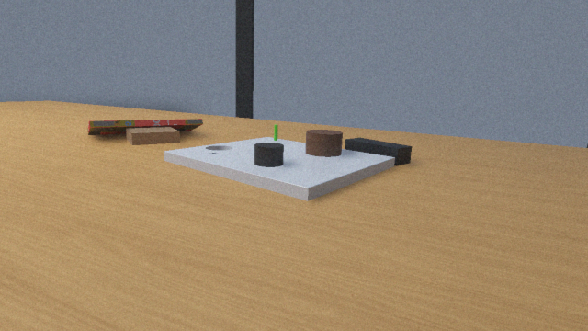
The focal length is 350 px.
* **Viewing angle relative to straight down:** 77 degrees
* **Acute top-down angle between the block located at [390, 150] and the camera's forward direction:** 43 degrees
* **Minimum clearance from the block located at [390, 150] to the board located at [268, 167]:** 0.4 cm
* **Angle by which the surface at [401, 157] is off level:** 90 degrees
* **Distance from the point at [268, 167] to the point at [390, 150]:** 17.9 cm
